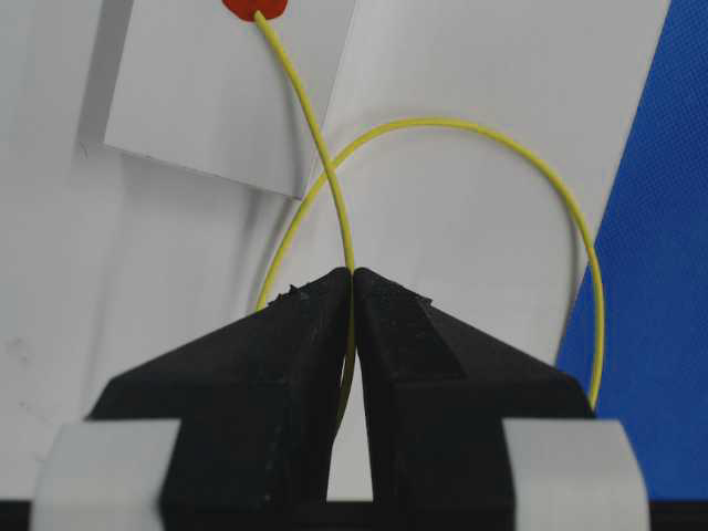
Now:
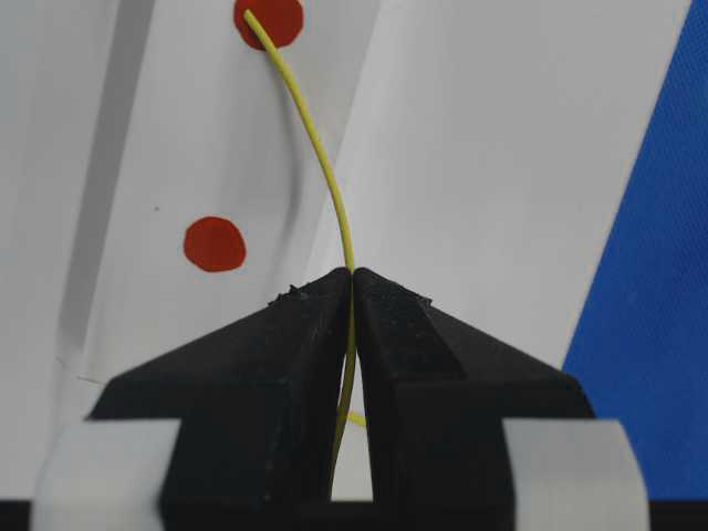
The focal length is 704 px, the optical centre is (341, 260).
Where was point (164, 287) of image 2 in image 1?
[198, 39]
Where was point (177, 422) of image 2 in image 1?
on the gripper
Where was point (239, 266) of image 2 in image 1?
[278, 16]
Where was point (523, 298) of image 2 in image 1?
[573, 90]
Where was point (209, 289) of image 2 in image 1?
[246, 42]
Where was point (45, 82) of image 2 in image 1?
out of view
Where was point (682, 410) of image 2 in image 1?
out of view
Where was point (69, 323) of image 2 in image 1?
[92, 108]
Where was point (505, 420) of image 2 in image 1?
on the gripper
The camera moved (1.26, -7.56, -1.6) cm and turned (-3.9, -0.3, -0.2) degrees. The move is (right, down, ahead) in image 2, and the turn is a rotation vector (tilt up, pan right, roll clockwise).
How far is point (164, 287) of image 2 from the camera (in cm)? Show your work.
Match in image 1: (198, 39)
Lens distortion: small
With the camera's turn undone = (198, 39) rotated by (3.9, 0.3, 0.2) degrees = (199, -15)
Parallax in y = -15 - 287 = -302 px
Pixels from centre = -15 - 260 = -275 px
Depth = (focal length * move down - pixels from centre * move ahead) / parallax = (704 * (-7.56) - (-275) * (-1.6)) / (-302) = (-5322.24 - 440) / (-302) = -5762.24 / (-302) = 19.1 cm
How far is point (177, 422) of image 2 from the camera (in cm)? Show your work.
Match in image 1: it moves with the camera, so can't triangulate
Depth ≈ 7.0 cm
